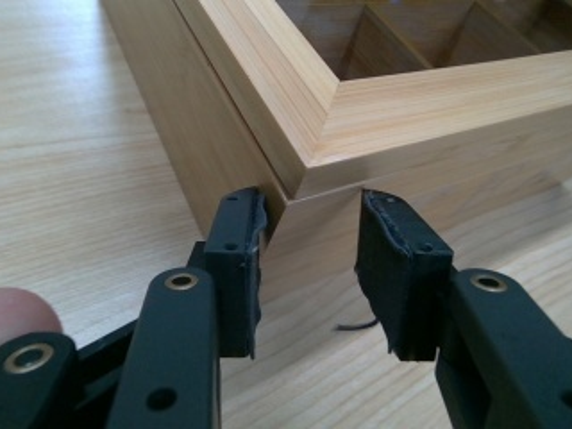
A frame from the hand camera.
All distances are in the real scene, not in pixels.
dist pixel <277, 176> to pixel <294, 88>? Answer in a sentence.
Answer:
distance from pixel <277, 176> to pixel <294, 88> is roughly 2.2 cm
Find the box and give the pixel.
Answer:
<431, 108>
